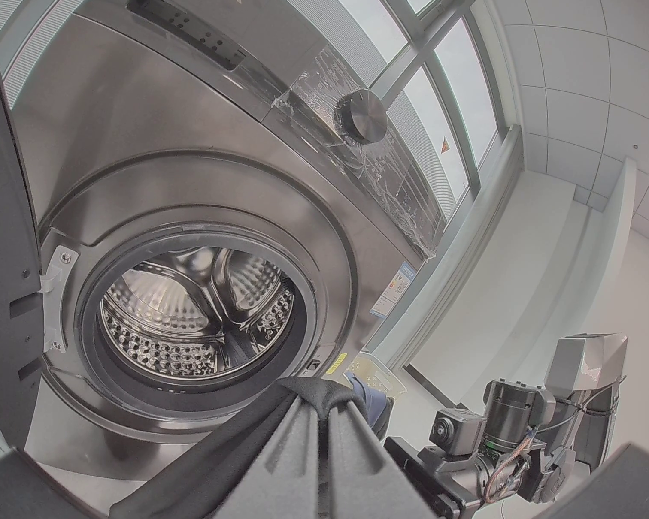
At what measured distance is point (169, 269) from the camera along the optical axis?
0.438m

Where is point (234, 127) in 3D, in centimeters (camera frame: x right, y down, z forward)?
(-7.6, -11.4, 16.8)

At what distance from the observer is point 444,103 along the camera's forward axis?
4.205 ft

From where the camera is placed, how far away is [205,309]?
525 mm

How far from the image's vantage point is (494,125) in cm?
180.5

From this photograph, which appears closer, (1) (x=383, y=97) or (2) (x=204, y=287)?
(2) (x=204, y=287)

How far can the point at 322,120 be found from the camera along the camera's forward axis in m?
0.196

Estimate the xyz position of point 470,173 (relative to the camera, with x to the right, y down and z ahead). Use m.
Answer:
(1.378, -0.833, 1.824)

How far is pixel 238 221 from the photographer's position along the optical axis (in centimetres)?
21.4

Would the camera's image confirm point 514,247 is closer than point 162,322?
No

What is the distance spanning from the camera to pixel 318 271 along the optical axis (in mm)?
297

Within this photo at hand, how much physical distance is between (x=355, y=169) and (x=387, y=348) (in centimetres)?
195.3

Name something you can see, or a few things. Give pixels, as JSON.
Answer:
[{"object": "dark cloth", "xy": [199, 478]}]

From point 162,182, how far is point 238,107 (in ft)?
0.295

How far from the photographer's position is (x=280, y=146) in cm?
19.4

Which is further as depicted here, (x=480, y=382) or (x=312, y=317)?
(x=480, y=382)

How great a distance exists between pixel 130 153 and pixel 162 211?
0.057 metres

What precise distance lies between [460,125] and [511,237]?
134.9cm
